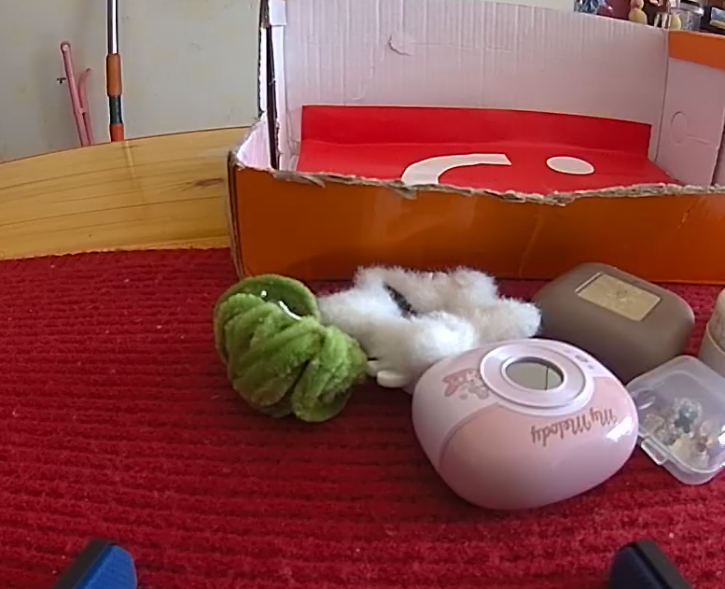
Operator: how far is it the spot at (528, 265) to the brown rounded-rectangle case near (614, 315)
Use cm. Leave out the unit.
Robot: 5.1
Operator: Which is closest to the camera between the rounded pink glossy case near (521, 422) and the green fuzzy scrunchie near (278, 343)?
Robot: rounded pink glossy case
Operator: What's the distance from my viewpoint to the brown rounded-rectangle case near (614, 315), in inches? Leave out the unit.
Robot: 6.2
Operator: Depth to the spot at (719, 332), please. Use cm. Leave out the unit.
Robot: 14.5
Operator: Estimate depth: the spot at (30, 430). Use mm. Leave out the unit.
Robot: 141
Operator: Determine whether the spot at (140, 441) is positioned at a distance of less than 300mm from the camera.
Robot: Yes.
